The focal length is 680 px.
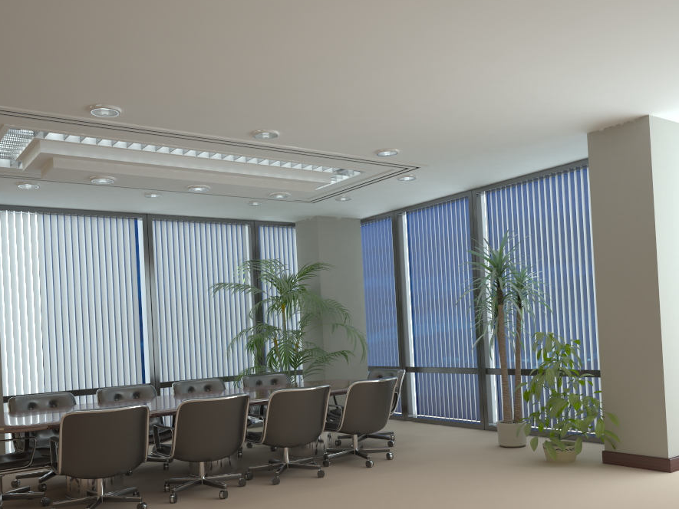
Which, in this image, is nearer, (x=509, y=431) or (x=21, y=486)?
(x=21, y=486)

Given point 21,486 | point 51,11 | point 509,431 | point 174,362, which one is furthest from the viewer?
point 174,362

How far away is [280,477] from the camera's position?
613cm

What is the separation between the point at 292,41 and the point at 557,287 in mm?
4751

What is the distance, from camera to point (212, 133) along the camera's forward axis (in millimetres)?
5792

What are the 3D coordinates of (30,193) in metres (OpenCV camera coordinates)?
(-3.42, -0.66, 7.64)

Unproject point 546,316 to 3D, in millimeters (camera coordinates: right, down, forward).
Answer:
(2211, 659, 7165)

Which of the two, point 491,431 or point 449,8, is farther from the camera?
point 491,431

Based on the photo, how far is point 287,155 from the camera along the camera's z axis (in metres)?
6.53

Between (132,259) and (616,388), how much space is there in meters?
6.19

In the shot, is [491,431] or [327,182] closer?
[327,182]

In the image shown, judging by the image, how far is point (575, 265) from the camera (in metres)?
7.53

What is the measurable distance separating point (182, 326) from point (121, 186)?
256 centimetres

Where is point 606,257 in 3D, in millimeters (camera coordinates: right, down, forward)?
(2416, 33, 6122)

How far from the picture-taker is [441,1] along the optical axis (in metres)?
3.70

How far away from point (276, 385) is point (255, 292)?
255 cm

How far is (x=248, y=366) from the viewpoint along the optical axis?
990 centimetres

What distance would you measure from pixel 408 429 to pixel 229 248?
3.66m

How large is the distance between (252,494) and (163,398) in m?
1.74

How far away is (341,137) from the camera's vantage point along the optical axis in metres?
6.10

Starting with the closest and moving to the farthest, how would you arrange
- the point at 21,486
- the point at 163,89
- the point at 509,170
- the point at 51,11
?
1. the point at 51,11
2. the point at 163,89
3. the point at 21,486
4. the point at 509,170

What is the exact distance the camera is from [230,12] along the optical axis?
12.2 feet

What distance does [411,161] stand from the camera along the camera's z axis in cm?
706
